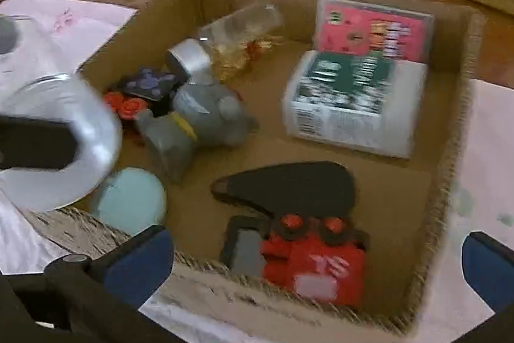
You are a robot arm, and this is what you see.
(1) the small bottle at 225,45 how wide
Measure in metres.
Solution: 0.044m.
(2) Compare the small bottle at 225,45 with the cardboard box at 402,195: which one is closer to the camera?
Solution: The cardboard box.
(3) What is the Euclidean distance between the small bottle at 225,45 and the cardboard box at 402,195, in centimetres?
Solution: 16.7cm.
